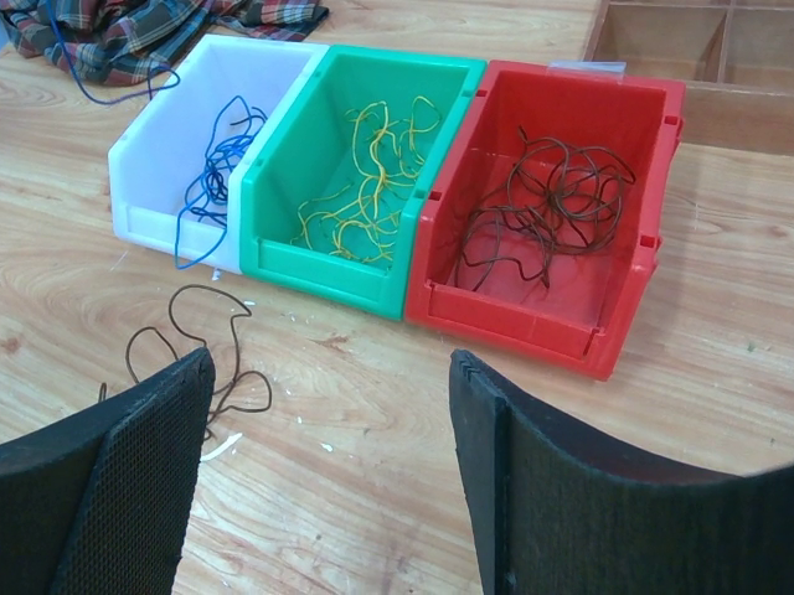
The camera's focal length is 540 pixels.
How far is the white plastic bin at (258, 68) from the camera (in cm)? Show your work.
Actual span ≈ 18.7 cm
Edge pixels: (159, 251), (242, 37)
Span in the image = √((242 − 159)² + (251 − 37)²) = 230 px
Distance = focal length × actual span ÷ span in the image = 540 × 18.7 ÷ 230 = 43.9 cm
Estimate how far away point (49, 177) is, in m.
0.518
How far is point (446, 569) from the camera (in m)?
0.279
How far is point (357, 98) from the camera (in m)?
0.417
